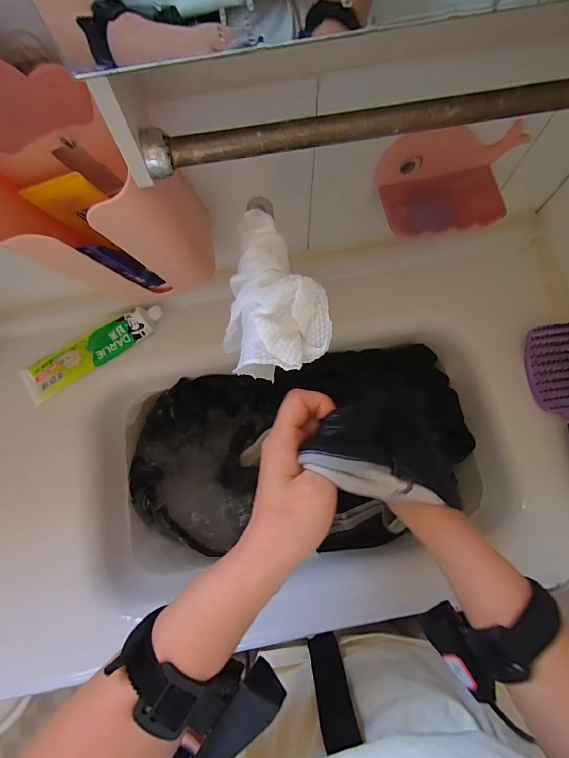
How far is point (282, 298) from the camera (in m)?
0.252
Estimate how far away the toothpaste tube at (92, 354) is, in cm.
51.7
